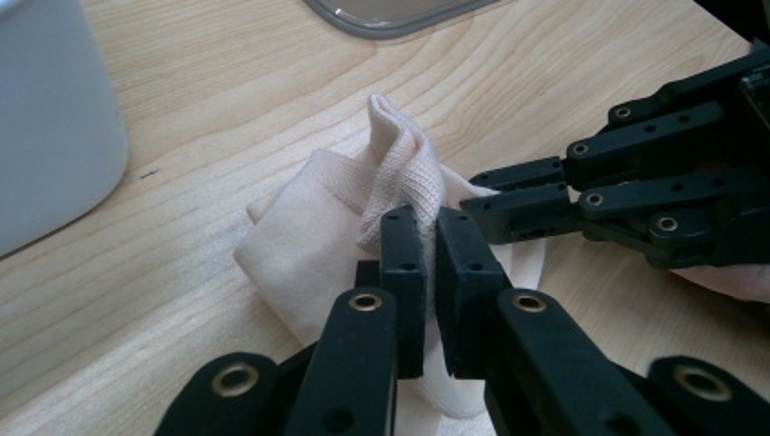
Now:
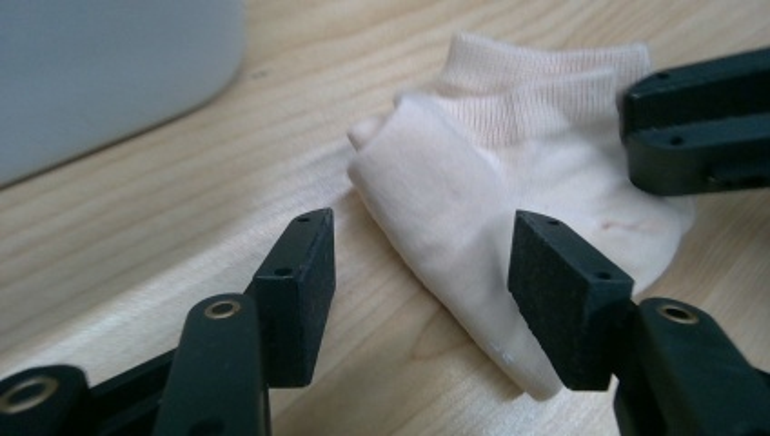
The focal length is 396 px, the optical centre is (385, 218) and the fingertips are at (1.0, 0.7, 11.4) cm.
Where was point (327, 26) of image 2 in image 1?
[218, 117]
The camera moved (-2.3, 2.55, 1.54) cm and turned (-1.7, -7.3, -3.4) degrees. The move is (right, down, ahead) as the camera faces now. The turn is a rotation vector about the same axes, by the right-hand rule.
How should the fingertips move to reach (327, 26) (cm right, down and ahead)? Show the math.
Same point in image 1: (218, 117)
Lens distortion: small
Corrected for the turn = (218, 117) rotated by (1.7, 7.3, 3.4) degrees = (280, 101)
Disparity in y = 101 - 26 = 75 px
Pixels from centre = 101 - 218 = -117 px
Depth = (focal length * move down - pixels from centre * move ahead) / disparity = (396 * 2.55 - (-117) * 1.54) / 75 = (1009.8 - (-180.18)) / 75 = 1189.98 / 75 = 15.9 cm
Right of the camera = (x - centre x) * depth / focal length = (327 - 385) * 15.9 / 396 = -2.3 cm
Down from the camera = (y - centre y) * depth / focal length = (26 - 218) * 15.9 / 396 = -7.7 cm
Offset = (right, down, depth) - fingertips = (-2.3, -7.7, 15.9) - (1.0, 0.7, 11.4) = (-3.3, -8.4, 4.5) cm
Between the fingers? no
